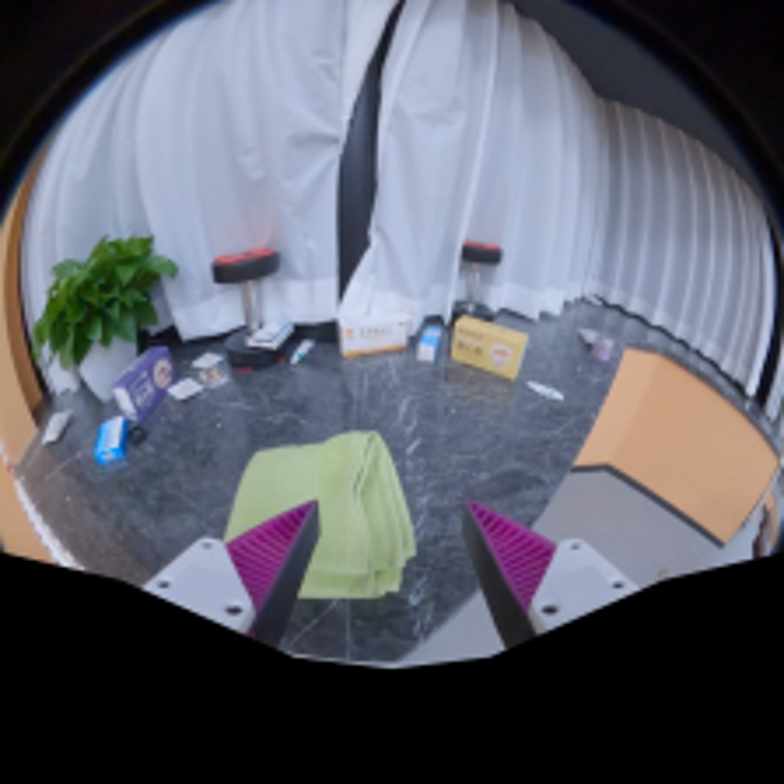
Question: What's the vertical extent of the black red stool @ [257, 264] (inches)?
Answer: Its top is 10.2 inches up.

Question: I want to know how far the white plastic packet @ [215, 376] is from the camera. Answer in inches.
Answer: Looks like 25.1 inches.

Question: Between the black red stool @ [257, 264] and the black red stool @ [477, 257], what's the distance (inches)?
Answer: Around 23.2 inches.

